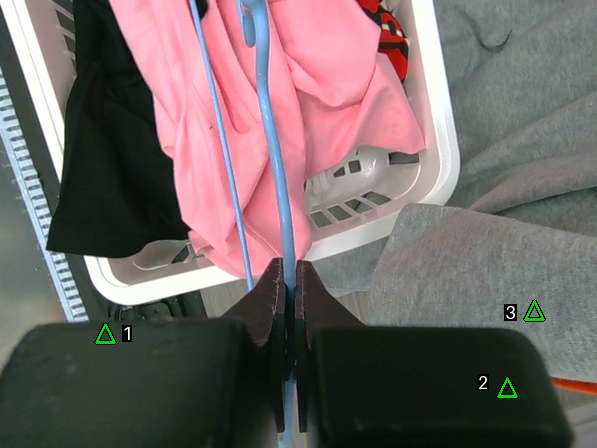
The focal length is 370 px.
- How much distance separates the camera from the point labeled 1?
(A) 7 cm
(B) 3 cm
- (B)
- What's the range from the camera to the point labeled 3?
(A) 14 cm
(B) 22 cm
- (A)
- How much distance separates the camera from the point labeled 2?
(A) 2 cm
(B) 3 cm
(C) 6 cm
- (B)
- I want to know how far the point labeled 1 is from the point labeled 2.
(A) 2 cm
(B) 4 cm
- (B)
